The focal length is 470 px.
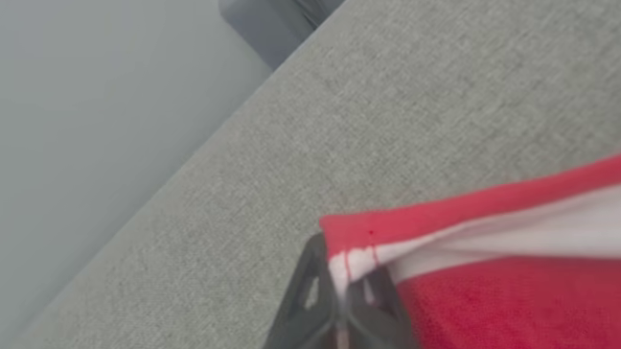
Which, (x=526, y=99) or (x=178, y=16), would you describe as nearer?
(x=526, y=99)

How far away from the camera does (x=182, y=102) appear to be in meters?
0.391

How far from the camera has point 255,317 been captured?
4.57 inches

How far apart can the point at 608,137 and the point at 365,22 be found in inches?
2.99

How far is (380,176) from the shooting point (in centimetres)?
11.5

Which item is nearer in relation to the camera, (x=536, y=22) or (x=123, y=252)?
(x=536, y=22)

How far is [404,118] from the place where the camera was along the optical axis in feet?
0.389

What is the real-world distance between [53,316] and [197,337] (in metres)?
0.067

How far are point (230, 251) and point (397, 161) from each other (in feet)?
0.169

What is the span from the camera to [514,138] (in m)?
0.102

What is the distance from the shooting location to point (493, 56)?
11.4 centimetres

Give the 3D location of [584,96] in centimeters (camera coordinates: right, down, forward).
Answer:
(5.9, -1.7, 9.8)

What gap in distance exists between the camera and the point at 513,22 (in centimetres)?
11.5

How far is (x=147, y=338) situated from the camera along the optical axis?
0.430 feet

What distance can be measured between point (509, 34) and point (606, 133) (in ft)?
0.118

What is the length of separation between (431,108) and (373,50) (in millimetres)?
29

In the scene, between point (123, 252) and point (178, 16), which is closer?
point (123, 252)

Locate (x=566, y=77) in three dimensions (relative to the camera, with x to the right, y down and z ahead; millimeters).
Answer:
(57, -22, 102)

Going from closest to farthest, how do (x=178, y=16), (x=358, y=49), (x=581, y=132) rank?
(x=581, y=132), (x=358, y=49), (x=178, y=16)

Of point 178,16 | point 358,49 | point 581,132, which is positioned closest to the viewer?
point 581,132

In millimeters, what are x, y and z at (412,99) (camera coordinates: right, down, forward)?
(26, -19, 120)

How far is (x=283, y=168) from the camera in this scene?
0.133 m
